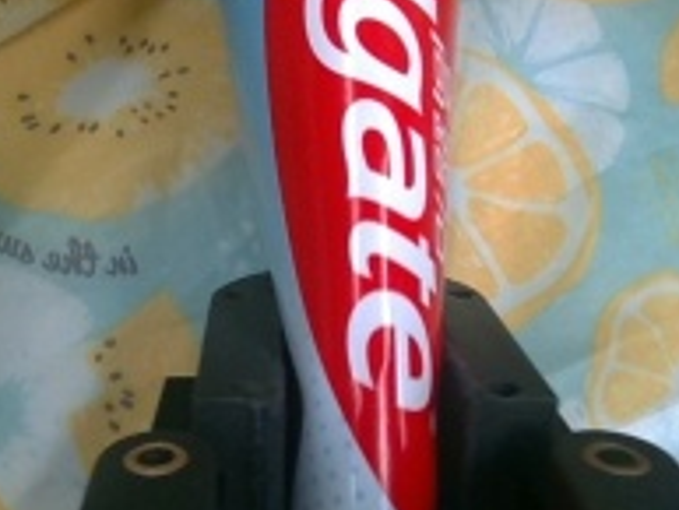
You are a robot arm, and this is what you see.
Report the depth value at the tube at (364, 198). Give it in centimetres. Tell me briefly. The camera is 7.2cm from the tube at (364, 198).
What's the depth to the surface at (599, 79), in centimetres? Tell me briefly. Its depth is about 13.7cm.
quick q: the surface at (321, 286) under 5cm from the cam? Reply YES or NO. NO
what depth is the surface at (117, 476) at
Give it in centimetres. Tell me briefly. 6.5cm from the camera.
Estimate the camera's range to the surface at (466, 399). Give it in centimetres. Tell me briefly. Approximately 7.4cm.
what depth is the surface at (388, 466) at
Give it in centimetres. Tell me briefly. Its depth is about 7.3cm.
distance camera the surface at (445, 43)
Give it in centimetres. Tell me briefly. 7.6cm or so.
Along the viewing direction, how far away is the surface at (547, 409), in centimetres? Tell me briefly. Around 7.4cm.
